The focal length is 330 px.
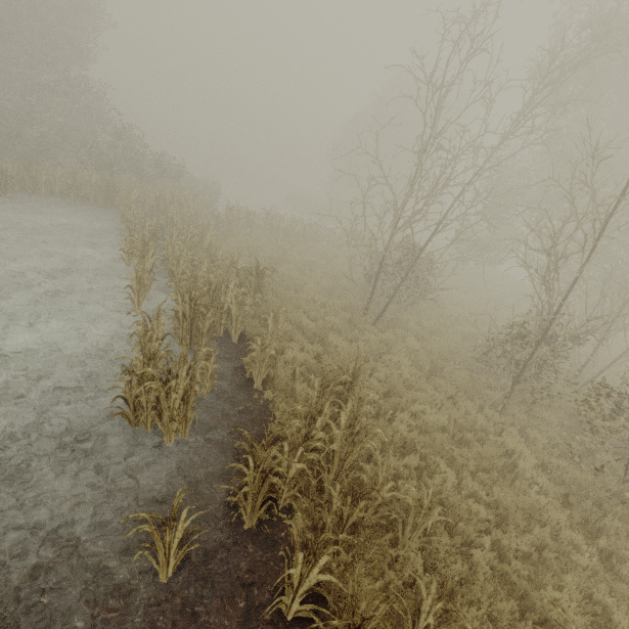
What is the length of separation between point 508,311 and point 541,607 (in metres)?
16.7

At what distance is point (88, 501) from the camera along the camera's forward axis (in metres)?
4.68

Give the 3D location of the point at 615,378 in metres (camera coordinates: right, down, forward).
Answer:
(12.07, 2.57, 13.08)

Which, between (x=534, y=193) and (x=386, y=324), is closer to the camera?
(x=386, y=324)

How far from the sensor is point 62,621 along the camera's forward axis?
3.52m

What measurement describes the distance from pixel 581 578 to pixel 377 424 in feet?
12.6

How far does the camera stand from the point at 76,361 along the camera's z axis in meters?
7.31

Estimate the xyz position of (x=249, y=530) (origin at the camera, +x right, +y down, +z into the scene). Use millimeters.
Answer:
(-959, 3170, 4792)

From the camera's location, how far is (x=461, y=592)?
4.45m

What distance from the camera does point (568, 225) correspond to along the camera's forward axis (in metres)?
18.2

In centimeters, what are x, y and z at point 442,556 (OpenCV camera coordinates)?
(188, 355, 477)

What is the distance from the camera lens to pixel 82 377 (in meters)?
6.89

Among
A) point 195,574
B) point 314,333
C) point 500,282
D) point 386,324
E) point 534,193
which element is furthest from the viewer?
point 500,282

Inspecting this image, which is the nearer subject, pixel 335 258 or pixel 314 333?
pixel 314 333

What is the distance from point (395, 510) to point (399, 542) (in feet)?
1.51

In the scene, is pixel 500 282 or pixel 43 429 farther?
pixel 500 282

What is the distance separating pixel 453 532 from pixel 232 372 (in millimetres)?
5571

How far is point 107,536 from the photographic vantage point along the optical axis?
14.2 feet

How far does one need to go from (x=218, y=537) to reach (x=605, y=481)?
7.93 metres

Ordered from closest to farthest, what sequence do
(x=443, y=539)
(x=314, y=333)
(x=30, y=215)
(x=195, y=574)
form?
(x=195, y=574)
(x=443, y=539)
(x=314, y=333)
(x=30, y=215)

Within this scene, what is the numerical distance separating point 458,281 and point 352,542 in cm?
2243

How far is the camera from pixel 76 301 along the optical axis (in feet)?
31.5
